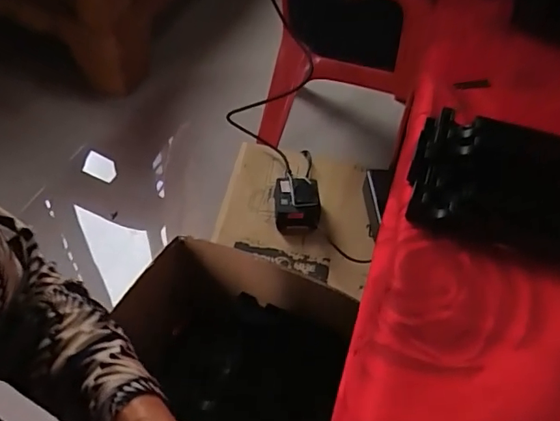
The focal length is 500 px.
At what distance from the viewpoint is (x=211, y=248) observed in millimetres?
680

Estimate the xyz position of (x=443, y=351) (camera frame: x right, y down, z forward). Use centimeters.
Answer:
(12.8, 11.0, 38.4)

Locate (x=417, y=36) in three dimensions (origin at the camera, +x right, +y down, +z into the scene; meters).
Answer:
(0.247, -0.312, 0.880)

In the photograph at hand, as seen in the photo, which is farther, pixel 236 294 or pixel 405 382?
pixel 236 294

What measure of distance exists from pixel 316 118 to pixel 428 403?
110.9cm

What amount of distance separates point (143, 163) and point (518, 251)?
142.5 centimetres

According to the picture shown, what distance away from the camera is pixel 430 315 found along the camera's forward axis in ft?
1.32

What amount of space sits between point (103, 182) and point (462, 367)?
1.59 meters

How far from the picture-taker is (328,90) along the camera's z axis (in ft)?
4.38

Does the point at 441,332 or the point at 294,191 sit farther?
the point at 294,191

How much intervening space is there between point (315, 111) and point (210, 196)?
0.55 m

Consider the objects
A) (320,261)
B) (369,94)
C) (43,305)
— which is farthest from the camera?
(369,94)

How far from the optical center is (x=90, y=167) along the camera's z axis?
1.69 metres

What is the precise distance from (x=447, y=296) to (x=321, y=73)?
67.7cm

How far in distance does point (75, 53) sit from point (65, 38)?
39mm

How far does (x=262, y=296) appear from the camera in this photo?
72.1 cm

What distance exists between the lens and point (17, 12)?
1174 mm

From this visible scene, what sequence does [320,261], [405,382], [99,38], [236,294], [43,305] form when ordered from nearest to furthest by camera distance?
[43,305]
[405,382]
[236,294]
[320,261]
[99,38]

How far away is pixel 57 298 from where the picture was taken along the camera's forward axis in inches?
13.28

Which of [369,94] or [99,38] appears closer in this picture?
[99,38]

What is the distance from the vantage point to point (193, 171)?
5.612 feet

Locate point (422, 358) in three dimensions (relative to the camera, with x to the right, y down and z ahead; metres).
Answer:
(0.110, 0.114, 0.380)

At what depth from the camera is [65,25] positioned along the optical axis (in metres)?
1.17
